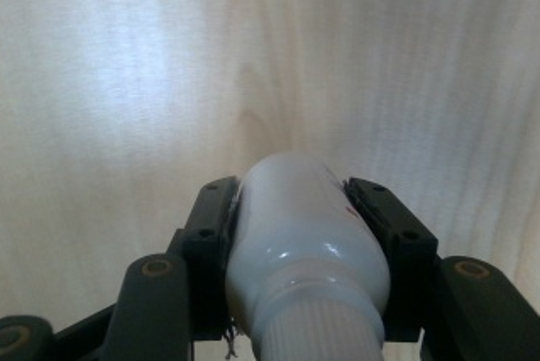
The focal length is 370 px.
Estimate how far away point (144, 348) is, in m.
0.054
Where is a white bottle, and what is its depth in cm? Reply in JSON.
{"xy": [307, 275], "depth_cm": 6.7}
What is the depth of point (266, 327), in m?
0.063
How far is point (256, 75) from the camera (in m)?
0.123
